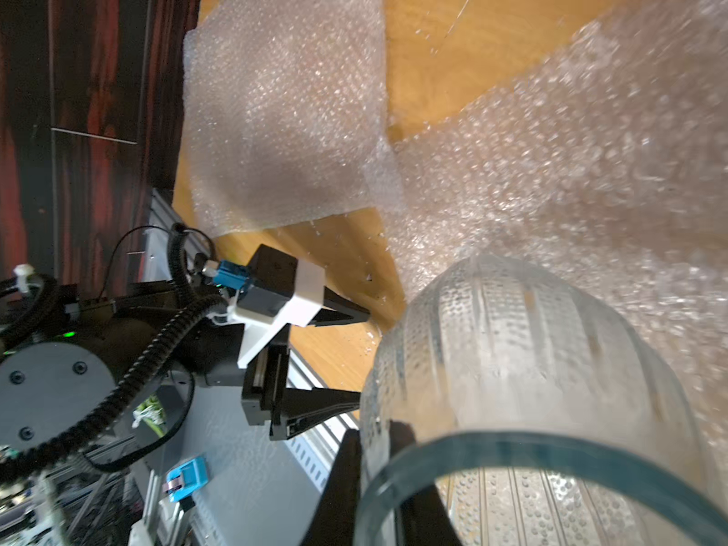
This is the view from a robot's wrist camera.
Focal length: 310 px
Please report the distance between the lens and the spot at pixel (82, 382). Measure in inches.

6.1 in

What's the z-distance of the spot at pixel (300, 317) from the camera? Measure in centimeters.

21.3 cm

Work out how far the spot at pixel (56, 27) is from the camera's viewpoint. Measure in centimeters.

45.3 cm

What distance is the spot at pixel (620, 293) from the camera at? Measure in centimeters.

20.2 cm

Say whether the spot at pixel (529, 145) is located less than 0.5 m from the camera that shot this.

yes

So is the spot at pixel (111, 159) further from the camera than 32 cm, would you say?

yes

